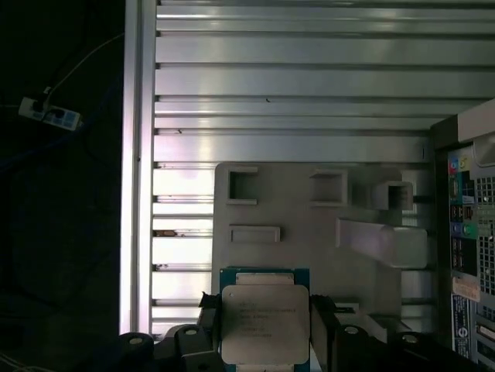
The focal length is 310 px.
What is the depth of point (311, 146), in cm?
36.1
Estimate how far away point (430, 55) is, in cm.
36.6
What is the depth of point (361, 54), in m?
0.366
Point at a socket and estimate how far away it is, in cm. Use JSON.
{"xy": [69, 120], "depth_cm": 116.9}
